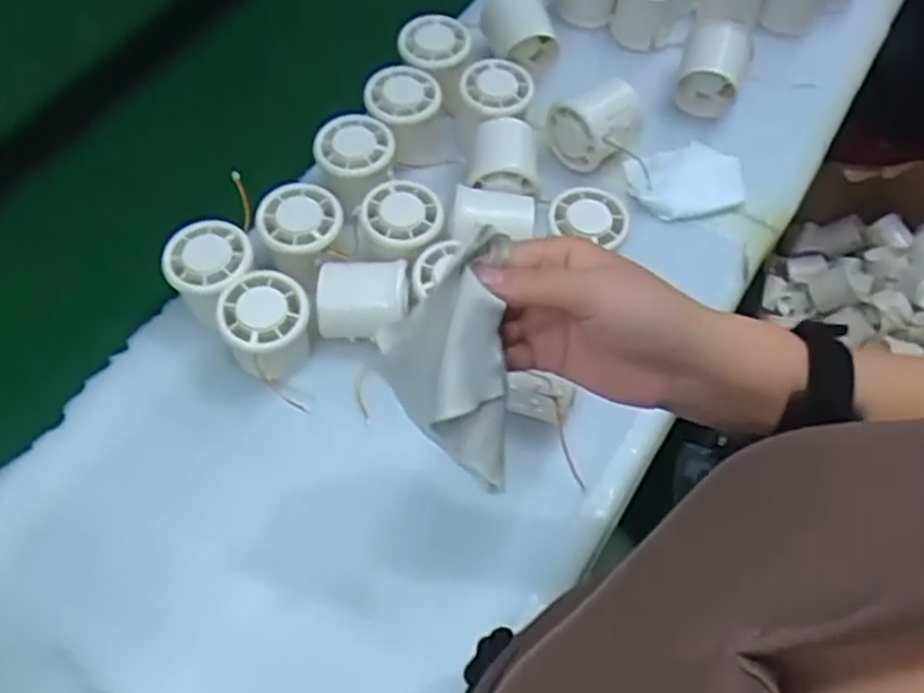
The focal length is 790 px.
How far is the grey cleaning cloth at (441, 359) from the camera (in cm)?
34.2
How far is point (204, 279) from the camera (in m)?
0.504
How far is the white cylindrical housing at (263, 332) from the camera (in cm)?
51.6
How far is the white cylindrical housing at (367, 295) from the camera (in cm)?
53.3
